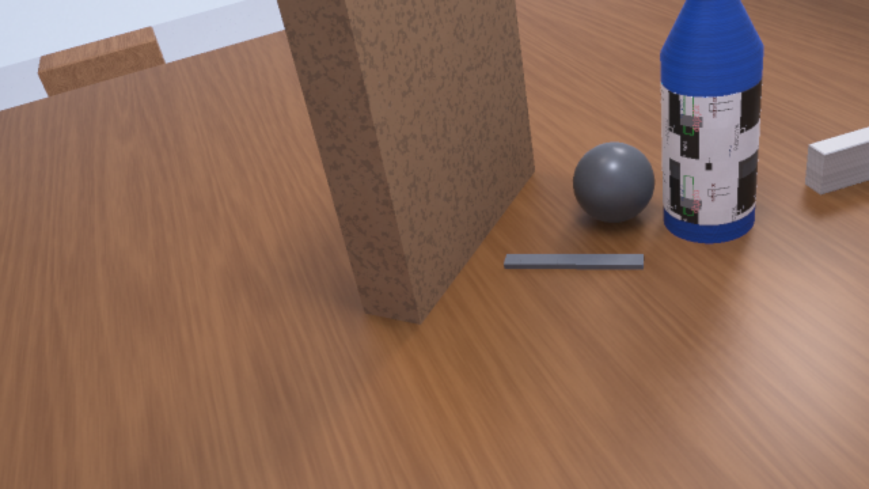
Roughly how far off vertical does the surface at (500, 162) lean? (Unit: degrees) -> 0
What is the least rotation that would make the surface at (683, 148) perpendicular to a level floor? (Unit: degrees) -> 0
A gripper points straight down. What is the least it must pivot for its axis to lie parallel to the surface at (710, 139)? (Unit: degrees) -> 0
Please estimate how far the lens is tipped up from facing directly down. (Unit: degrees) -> 57
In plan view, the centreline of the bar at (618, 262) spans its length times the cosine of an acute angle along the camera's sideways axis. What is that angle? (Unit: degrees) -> 14
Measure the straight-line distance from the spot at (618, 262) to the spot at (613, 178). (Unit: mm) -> 57
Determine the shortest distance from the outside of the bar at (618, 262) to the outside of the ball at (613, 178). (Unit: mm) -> 30
